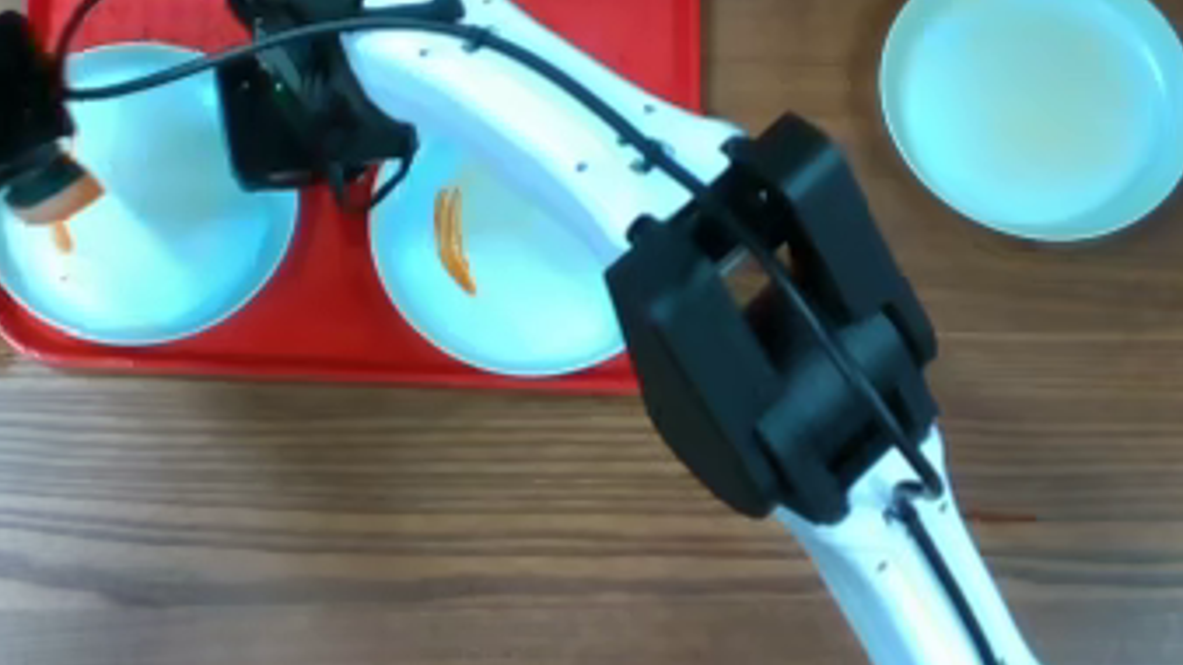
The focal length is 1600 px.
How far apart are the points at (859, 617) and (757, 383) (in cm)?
15.2
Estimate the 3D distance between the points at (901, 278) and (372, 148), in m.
0.347
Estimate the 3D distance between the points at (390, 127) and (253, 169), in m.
0.078
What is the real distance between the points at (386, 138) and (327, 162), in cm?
3.6
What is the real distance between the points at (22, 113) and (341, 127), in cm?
15.8
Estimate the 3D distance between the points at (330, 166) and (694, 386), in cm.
34.0
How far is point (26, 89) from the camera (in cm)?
72.5
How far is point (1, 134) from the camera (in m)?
0.726
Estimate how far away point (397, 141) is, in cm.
84.8
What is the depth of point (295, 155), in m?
0.833
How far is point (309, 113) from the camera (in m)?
0.787
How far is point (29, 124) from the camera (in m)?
0.723
